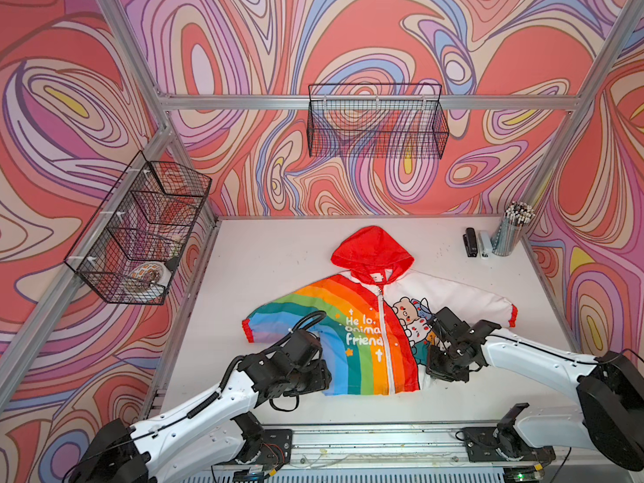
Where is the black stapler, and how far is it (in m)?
(469, 238), 1.114 m
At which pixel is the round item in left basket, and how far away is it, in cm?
(150, 277), 72.0 cm
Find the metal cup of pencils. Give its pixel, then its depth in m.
(505, 235), 1.047 m
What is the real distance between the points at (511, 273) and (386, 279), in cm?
42.6
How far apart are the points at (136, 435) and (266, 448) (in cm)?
37.9
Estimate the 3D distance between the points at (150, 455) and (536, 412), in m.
0.656
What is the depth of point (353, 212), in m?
1.255
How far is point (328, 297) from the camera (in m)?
0.984
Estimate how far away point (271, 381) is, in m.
0.569
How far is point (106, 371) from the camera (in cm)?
73.5
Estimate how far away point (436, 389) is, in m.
0.840
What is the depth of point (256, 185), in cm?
115.3
